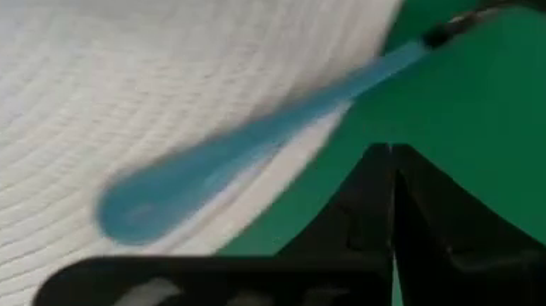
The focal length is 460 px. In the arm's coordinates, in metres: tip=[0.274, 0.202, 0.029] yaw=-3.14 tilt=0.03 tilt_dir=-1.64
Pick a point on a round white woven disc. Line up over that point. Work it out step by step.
Round white woven disc: pixel (109, 27)
Going straight down, the gripper lands at: (376, 109)
Error right in the image ≈ -0.077 m
Error up in the image ≈ 0.026 m
Image right, in the arm's axes = (cos(yaw), sin(yaw)) = (cos(-3.14), sin(-3.14)) = (-1.000, -0.002)
Image up, in the arm's axes = (-sin(yaw), cos(yaw)) = (0.002, -1.000)
Move = error right * image right + error up * image up = -0.077 * (-1.000, -0.002) + 0.026 * (0.002, -1.000) = (0.077, -0.026) m
New position = tip + move = (0.274, 0.202) + (0.077, -0.026) = (0.351, 0.176) m
Distance to move = sqrt(0.077^2 + (-0.026)^2) = 0.081 m
Lined up to begin with (within 0.02 m)? 0.081 >= 0.02, so no
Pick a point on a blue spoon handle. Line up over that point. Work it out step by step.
Blue spoon handle: pixel (160, 195)
Going straight down, the gripper lands at: (376, 109)
Error right in the image ≈ -0.068 m
Error up in the image ≈ -0.028 m
Image right, in the arm's axes = (cos(yaw), sin(yaw)) = (cos(-3.14), sin(-3.14)) = (-1.000, -0.002)
Image up, in the arm's axes = (-sin(yaw), cos(yaw)) = (0.002, -1.000)
Move = error right * image right + error up * image up = -0.068 * (-1.000, -0.002) + (-0.028) * (0.002, -1.000) = (0.068, 0.028) m
New position = tip + move = (0.274, 0.202) + (0.068, 0.028) = (0.342, 0.230) m
Distance to move = sqrt(0.068^2 + 0.028^2) = 0.074 m
Lined up to begin with (within 0.02 m)? 0.074 >= 0.02, so no
